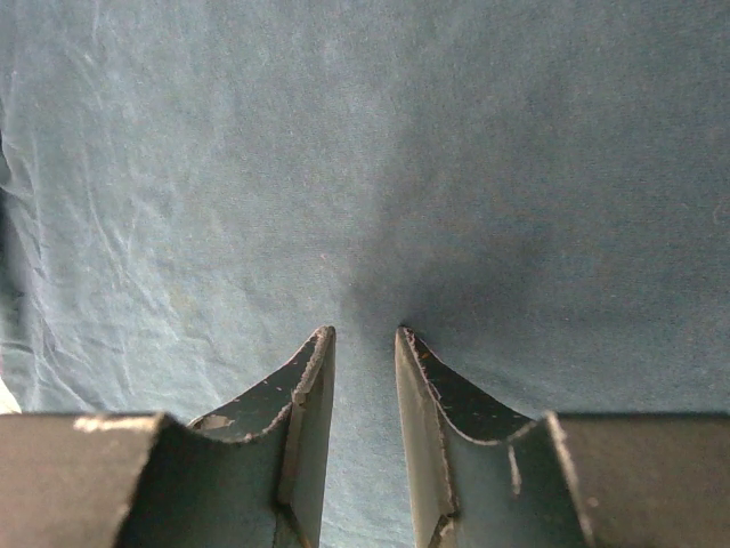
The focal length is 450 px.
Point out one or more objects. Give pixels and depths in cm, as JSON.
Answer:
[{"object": "navy fabric", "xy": [365, 171], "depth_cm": 13.4}]

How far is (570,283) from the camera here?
115 millimetres

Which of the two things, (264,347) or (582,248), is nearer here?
(582,248)

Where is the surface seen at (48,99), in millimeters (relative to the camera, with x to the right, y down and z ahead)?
(-153, -85, 210)

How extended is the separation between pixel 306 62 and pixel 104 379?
0.276m

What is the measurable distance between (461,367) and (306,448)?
0.240 ft

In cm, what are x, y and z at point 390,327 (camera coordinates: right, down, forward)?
(0.7, 1.6, 15.2)

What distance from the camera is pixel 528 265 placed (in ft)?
0.390

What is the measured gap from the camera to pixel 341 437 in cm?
19.1

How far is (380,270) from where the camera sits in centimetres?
14.5

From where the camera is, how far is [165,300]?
223 millimetres

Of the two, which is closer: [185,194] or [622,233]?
[622,233]

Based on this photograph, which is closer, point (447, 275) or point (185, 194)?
point (447, 275)

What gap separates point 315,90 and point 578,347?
10.5 centimetres

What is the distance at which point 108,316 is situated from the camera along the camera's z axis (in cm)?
26.5

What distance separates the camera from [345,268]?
0.153m

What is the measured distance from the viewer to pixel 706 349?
0.341 ft

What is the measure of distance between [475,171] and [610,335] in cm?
5.5
